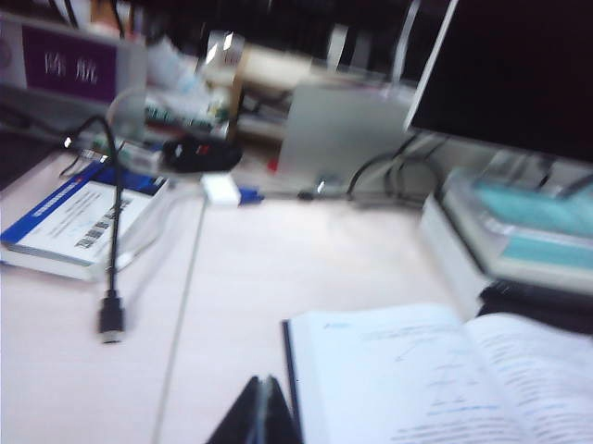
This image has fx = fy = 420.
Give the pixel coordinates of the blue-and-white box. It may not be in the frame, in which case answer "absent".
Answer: column 78, row 222
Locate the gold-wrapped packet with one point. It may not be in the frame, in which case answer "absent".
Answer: absent
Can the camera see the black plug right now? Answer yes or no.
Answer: yes
